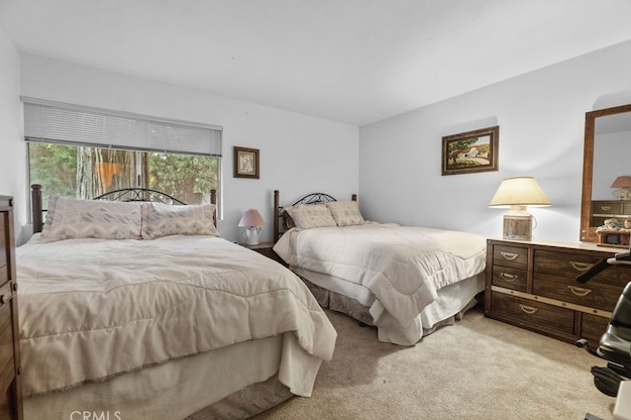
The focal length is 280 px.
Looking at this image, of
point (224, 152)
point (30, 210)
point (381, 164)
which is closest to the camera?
point (30, 210)

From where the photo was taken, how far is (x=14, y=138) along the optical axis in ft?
7.40

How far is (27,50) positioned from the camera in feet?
7.64

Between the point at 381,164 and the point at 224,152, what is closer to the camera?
the point at 224,152

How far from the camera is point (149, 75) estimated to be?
9.04 ft

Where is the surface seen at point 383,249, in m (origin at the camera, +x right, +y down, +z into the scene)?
(0.52, 0.31, 2.14)

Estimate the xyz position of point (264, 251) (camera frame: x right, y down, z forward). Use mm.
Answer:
(-587, 480, 3145)

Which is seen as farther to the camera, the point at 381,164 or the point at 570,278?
the point at 381,164

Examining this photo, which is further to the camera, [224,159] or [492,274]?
[224,159]

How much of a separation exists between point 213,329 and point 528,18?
2.75 m

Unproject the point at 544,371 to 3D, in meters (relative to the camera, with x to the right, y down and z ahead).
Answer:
(1.42, 1.00, 1.71)

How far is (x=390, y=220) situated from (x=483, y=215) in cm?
130

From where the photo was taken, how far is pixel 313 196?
4.11m

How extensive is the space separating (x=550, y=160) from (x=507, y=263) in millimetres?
1091

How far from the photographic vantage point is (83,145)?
263 centimetres

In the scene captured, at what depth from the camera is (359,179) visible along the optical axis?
461cm

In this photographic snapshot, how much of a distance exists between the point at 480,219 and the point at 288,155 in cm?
250

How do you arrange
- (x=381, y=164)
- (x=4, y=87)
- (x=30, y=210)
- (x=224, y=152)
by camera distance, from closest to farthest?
(x=4, y=87)
(x=30, y=210)
(x=224, y=152)
(x=381, y=164)

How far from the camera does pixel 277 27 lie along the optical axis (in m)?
2.01

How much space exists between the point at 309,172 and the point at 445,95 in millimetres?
1978

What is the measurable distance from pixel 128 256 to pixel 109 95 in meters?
2.01

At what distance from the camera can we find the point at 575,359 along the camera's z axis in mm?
1834

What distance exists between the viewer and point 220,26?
6.56 feet
